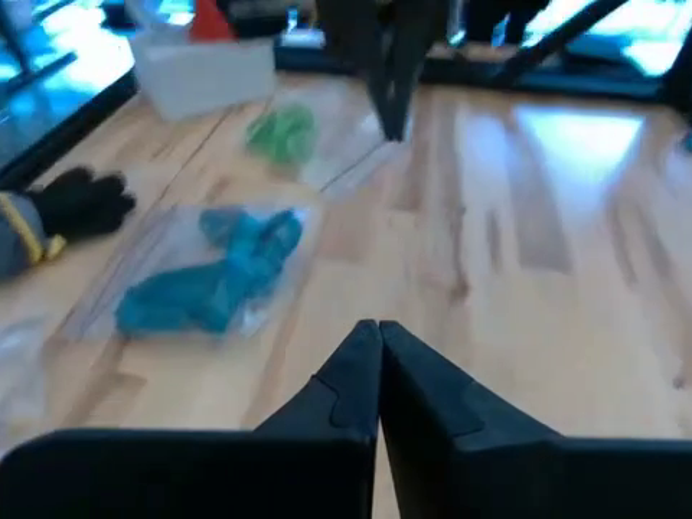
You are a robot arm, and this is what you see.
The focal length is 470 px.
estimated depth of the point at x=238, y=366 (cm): 32.3
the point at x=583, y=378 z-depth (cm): 31.8
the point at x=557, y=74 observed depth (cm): 65.3
